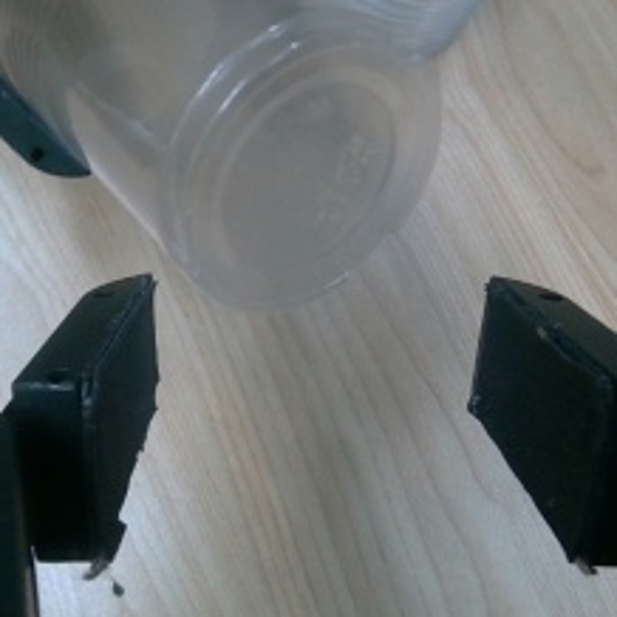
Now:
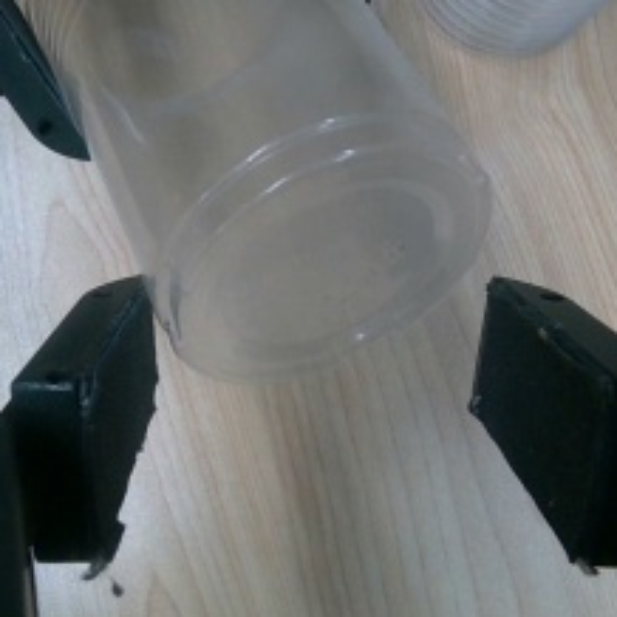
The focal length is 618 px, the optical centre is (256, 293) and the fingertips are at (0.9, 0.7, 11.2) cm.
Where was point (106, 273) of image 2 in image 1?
[43, 314]
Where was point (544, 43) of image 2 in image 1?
[434, 46]
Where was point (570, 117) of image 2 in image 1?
[465, 114]
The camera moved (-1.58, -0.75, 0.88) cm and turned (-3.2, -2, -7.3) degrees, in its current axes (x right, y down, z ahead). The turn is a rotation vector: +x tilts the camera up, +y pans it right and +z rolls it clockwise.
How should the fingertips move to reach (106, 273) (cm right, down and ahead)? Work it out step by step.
Same point in image 1: (43, 314)
Lens distortion: small
Without the rotation = (43, 314) rotated by (3.2, 2, 7.3) degrees = (68, 254)
Shift in x = 68 − 106 = -38 px
Pixels from centre = 68 − 256 = -188 px
Depth = (focal length × move right − pixels from centre × move ahead) / shift = (618 × (-1.58) − (-188) × 0.88) / (-38) = (-976.44 − (-165.44)) / (-38) = -811 / (-38) = 21.3 cm
Right of the camera = (x − centre x) × depth / focal length = (106 − 256) × 21.3 / 618 = -5.2 cm
Down from the camera = (y − centre y) × depth / focal length = (273 − 293) × 21.3 / 618 = -0.7 cm
From the fingertips = (right, down, depth) − fingertips = (-5.2, -0.7, 21.3) − (0.9, 0.7, 11.2) = (-6.1, -1.4, 10.1) cm
Would closing now pinch that exact spot? no
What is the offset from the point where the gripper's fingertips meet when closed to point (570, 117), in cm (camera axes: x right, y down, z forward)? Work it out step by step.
Same point in image 1: (465, 114)
Lens distortion: small
Without the rotation = (465, 114) rotated by (3.2, 2, 7.3) degrees = (517, 104)
Shift in x = 517 − 570 = -53 px
Pixels from centre = 517 − 256 = 261 px
Depth = (focal length × move right − pixels from centre × move ahead) / shift = (618 × (-1.58) − 261 × 0.88) / (-53) = (-976.44 − 229.68) / (-53) = -1206.12 / (-53) = 22.8 cm
Right of the camera ≈ 11.7 cm
Down from the camera ≈ -6.6 cm
From the fingertips = (right, down, depth) − fingertips = (11.7, -6.6, 22.8) − (0.9, 0.7, 11.2) = (10.8, -7.3, 11.6) cm
Would closing now pinch that exact spot? no
